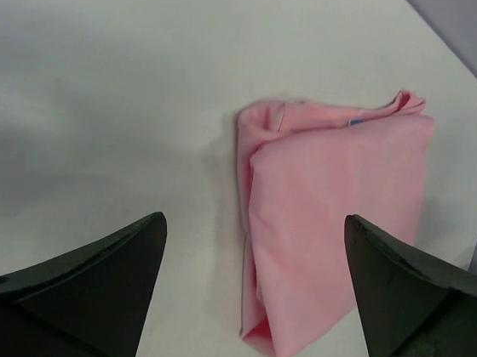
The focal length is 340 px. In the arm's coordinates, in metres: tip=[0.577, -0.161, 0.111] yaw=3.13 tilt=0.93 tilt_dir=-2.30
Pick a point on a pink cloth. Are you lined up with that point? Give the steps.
Pink cloth: pixel (318, 164)
Spot straight below the gripper: (170, 183)
Offset right in the picture ≈ 0.116 m
Offset up in the picture ≈ 0.002 m
Picture right, in the arm's axes = (cos(yaw), sin(yaw)) = (cos(3.13), sin(3.13)) = (-1.000, 0.012)
Picture up, in the arm's axes = (-sin(yaw), cos(yaw)) = (-0.012, -1.000)
Move = offset right × picture right + offset up × picture up = 0.116 × (-1.000, 0.012) + 0.002 × (-0.012, -1.000) = (-0.116, -0.001) m
Target = tip + move = (0.577, -0.161) + (-0.116, -0.001) = (0.461, -0.162) m
Distance to move = √((-0.116)² + (-0.001)²) = 0.116 m
Lined up (within 0.02 m)? 0.116 ≥ 0.02, so no
